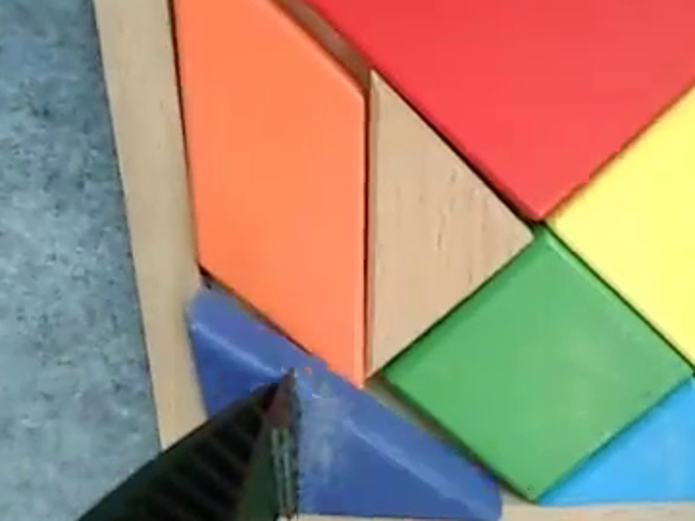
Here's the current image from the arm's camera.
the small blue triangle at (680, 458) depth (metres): 0.15
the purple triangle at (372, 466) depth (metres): 0.14
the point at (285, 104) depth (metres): 0.12
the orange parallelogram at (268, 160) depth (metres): 0.13
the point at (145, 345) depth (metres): 0.15
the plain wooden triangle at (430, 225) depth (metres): 0.13
